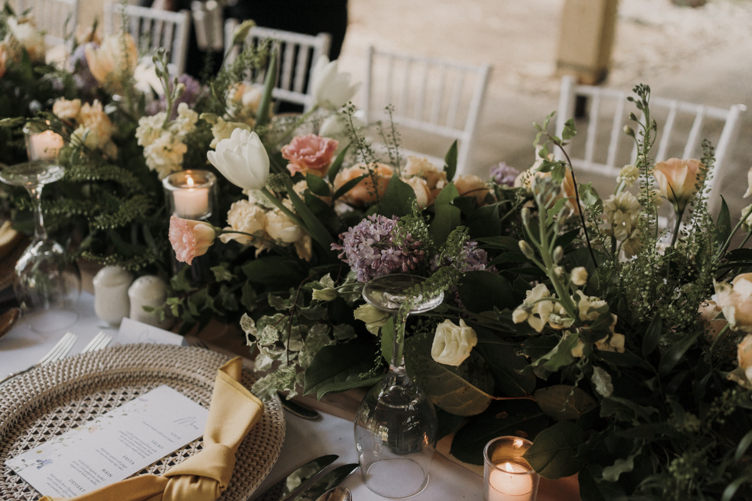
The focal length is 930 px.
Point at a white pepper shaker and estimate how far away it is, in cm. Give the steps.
Position in the image: (112, 294)
Edges: (110, 325), (113, 266)
Size in the image = sqrt((113 - 110)^2 + (325 - 266)^2) = 59 px
Actual size ≈ 7.3 cm
Depth = focal length * actual size / size in the image = 930 * 7.3 / 59 = 115.1 cm
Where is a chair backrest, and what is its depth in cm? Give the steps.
Position in the image: (665, 136)
Edges: (557, 119), (732, 142)
Size in the image = sqrt((732 - 557)^2 + (142 - 119)^2) = 177 px
Actual size ≈ 31.3 cm
Depth = focal length * actual size / size in the image = 930 * 31.3 / 177 = 164.5 cm
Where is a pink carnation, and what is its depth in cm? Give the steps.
Position in the image: (309, 154)
Edges: (282, 158), (336, 150)
Size in the image = sqrt((336 - 282)^2 + (158 - 150)^2) = 55 px
Actual size ≈ 6.1 cm
Depth = focal length * actual size / size in the image = 930 * 6.1 / 55 = 103.1 cm
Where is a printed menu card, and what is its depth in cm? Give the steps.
Position in the image: (112, 444)
Edges: (23, 478), (207, 409)
Size in the image = sqrt((207 - 23)^2 + (478 - 409)^2) = 197 px
Actual size ≈ 19.7 cm
Depth = focal length * actual size / size in the image = 930 * 19.7 / 197 = 93.0 cm
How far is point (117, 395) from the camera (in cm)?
100.6
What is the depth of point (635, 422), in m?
0.795
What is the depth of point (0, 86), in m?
1.385
